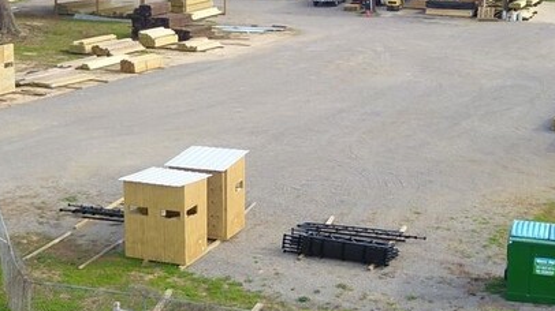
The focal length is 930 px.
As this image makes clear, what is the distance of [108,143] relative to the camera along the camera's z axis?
81.3 feet

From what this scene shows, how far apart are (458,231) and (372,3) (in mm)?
38968

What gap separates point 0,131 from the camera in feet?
86.0

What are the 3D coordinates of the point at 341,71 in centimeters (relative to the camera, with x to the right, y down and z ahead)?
(246, -325, 3571)

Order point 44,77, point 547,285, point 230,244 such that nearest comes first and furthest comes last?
1. point 547,285
2. point 230,244
3. point 44,77

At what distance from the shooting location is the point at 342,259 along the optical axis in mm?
16352

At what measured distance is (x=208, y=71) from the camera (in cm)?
3558

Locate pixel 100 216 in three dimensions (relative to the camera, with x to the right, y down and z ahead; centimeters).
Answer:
(-341, 116, 1839)

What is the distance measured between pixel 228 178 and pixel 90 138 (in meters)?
9.24

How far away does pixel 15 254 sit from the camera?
47.1ft

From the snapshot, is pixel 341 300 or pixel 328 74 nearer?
pixel 341 300

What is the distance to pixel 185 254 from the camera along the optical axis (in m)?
16.2

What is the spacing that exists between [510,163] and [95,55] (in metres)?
21.3

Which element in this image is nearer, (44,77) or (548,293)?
(548,293)

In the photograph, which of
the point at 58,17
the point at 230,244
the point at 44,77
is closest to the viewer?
the point at 230,244

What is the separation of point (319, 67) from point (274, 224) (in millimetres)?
18880

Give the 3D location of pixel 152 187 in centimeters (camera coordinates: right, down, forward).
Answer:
(-213, 53, 1615)

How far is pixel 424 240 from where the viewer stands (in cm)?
1732

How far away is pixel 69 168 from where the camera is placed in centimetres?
2251

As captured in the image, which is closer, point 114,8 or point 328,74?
point 328,74

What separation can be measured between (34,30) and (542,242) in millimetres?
36320

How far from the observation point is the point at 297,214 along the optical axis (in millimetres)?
18919

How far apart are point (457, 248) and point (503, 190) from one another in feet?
13.8
